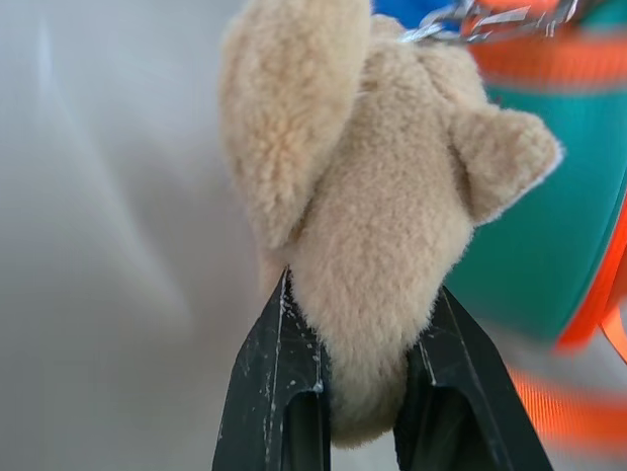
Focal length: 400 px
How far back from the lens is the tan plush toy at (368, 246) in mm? I'd say 62 mm.
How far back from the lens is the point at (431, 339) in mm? Depth: 61 mm.
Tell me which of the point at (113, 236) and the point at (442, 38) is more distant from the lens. The point at (113, 236), I'd say.
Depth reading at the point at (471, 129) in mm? 66 mm or so.
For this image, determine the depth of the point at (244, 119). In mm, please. 63 mm.
